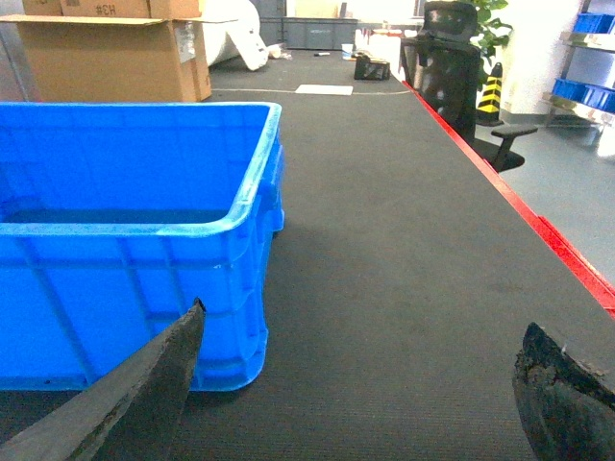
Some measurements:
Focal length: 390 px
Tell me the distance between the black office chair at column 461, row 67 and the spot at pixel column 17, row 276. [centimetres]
~175.2 centimeters.
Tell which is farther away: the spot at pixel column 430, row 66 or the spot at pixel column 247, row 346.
The spot at pixel column 430, row 66.
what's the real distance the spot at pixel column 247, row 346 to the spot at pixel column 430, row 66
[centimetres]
~175.4 centimeters.
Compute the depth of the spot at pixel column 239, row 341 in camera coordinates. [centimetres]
~31.3 centimeters.
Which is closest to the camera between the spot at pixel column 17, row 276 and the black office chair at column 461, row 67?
The spot at pixel column 17, row 276.
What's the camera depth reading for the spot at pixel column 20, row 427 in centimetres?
~30.2 centimeters.
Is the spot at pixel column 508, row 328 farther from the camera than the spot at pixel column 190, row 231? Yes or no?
Yes.
